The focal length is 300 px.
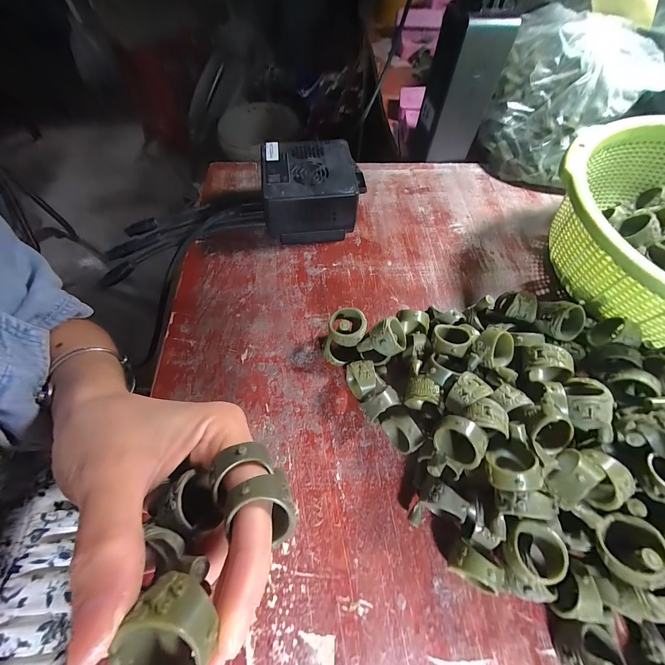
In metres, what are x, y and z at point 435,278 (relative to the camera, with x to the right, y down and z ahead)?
(0.090, -0.048, 0.259)

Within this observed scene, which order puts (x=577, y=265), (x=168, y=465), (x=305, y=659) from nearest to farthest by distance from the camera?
1. (x=168, y=465)
2. (x=305, y=659)
3. (x=577, y=265)

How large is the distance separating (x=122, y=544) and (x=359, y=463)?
5.17 inches

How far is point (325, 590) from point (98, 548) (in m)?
0.126

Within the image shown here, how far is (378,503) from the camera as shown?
17.9 cm

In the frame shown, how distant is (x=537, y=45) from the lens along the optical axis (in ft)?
0.870

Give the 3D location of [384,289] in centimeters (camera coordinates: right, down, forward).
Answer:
(4.4, -3.6, 25.0)

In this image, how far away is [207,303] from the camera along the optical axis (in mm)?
241

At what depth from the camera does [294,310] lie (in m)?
0.241

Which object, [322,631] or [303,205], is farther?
[303,205]

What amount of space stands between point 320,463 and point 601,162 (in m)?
0.327

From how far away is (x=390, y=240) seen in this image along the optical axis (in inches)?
10.81

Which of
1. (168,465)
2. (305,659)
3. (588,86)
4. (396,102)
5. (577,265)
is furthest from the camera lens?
(396,102)

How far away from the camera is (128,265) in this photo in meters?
0.265

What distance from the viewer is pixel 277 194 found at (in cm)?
22.9

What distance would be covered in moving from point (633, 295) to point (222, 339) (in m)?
0.277

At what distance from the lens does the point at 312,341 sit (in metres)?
0.228

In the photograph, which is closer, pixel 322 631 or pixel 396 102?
pixel 322 631

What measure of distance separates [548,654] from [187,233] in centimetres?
37.0

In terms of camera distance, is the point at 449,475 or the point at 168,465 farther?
the point at 449,475

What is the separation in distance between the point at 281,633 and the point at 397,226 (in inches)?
11.88

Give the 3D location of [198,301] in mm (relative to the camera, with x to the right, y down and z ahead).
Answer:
(-109, -25, 241)

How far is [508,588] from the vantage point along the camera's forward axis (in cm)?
15.3
